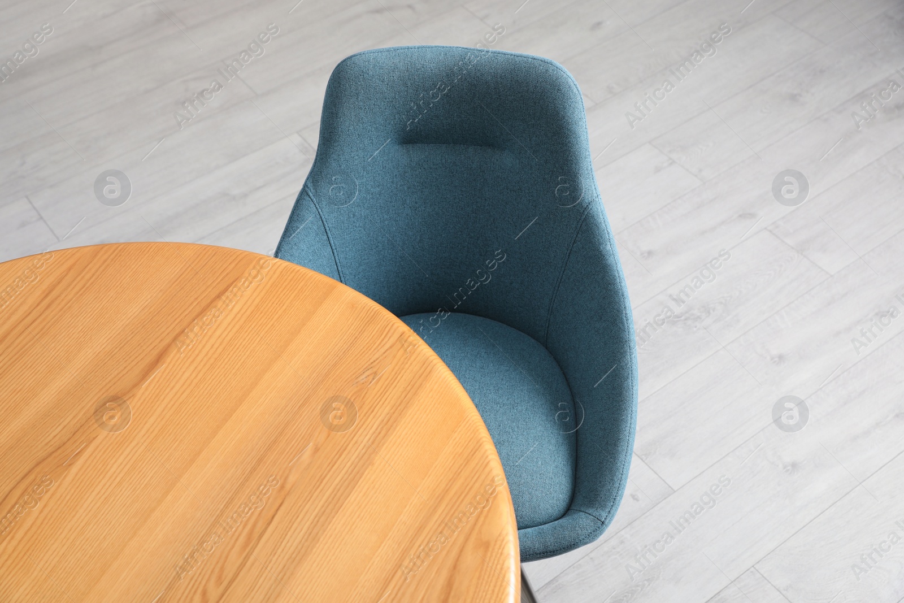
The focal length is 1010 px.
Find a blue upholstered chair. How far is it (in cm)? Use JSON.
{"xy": [486, 259], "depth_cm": 169.7}
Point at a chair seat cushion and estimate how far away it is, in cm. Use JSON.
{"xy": [513, 407], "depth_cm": 161.0}
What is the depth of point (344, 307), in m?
1.417
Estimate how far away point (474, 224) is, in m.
1.671
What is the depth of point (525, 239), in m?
1.647
